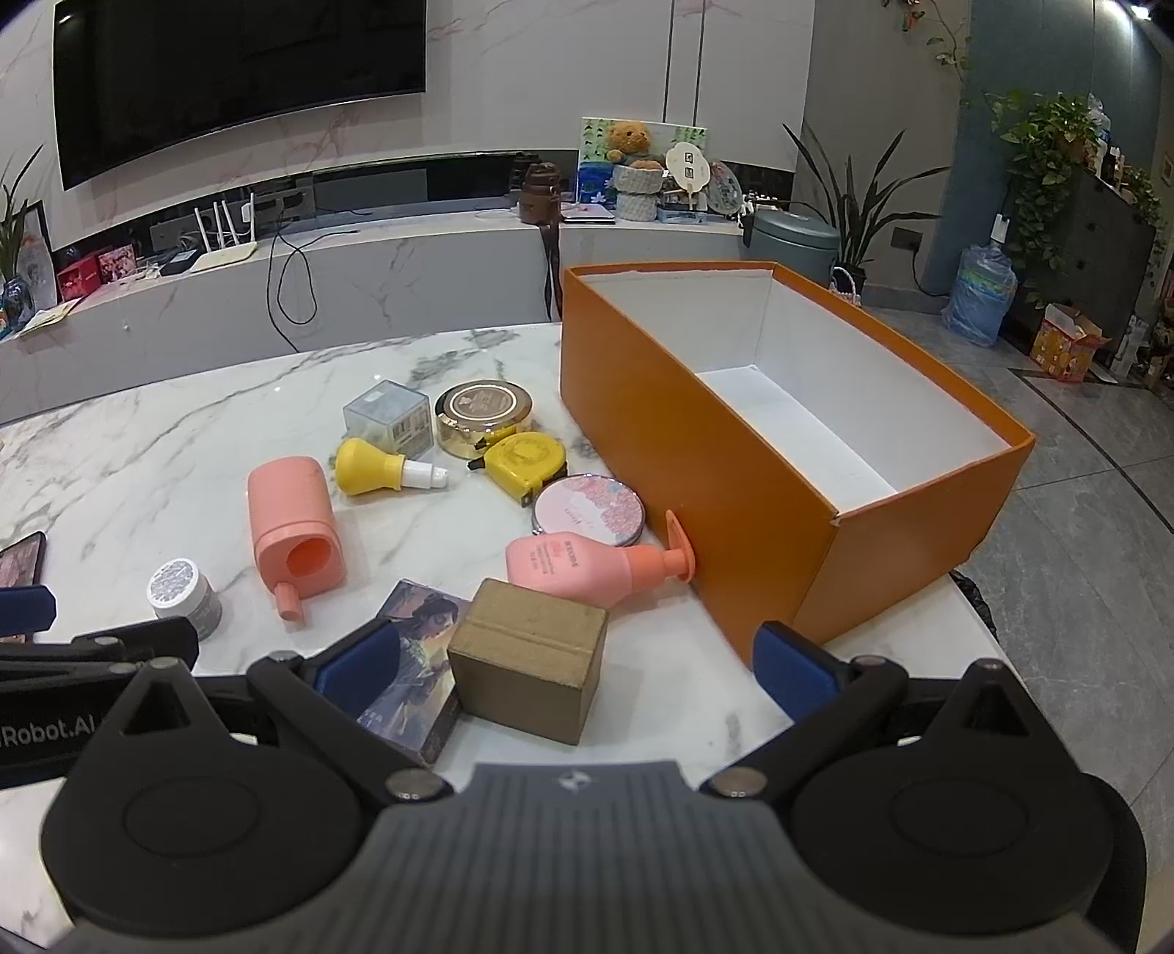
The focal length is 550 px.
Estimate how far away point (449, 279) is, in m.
1.348
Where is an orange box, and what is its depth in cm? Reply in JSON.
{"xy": [829, 468], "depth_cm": 41.1}
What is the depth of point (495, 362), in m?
0.517
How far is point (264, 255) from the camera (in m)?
1.199
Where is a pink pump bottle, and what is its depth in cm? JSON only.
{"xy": [577, 568], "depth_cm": 27.0}
